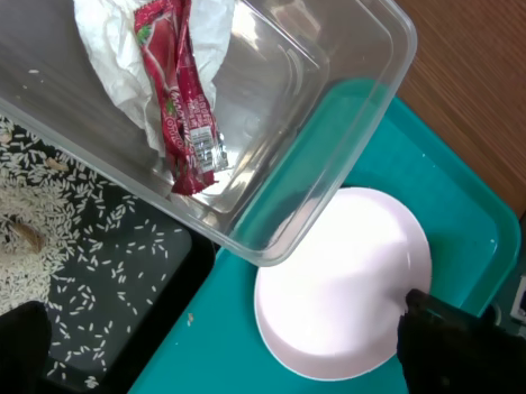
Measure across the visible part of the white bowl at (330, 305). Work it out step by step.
True size ≈ 19.6 cm
Edge pixels: (278, 360), (417, 221)
Apparent size = sqrt((417 - 278)^2 + (360 - 221)^2) = 197 px
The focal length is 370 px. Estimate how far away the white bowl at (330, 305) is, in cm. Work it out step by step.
Depth = focal length * true size / apparent size = 370 * 19.6 / 197 = 36.8 cm
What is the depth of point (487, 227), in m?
0.409
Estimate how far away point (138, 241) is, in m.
0.301
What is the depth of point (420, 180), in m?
0.375
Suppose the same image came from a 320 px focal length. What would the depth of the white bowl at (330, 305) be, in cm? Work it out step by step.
Depth = focal length * true size / apparent size = 320 * 19.6 / 197 = 31.8 cm
